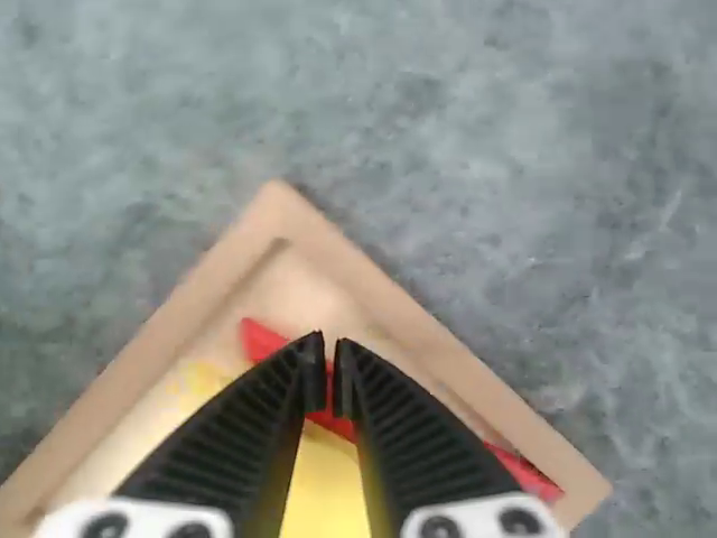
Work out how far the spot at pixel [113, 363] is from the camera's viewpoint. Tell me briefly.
About 13 cm from the camera.
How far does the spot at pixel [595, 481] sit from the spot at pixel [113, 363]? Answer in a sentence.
I get 13 cm.
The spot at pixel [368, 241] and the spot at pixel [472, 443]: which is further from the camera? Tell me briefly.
The spot at pixel [368, 241].
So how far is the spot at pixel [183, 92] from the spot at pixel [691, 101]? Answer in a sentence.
They're about 13 cm apart.
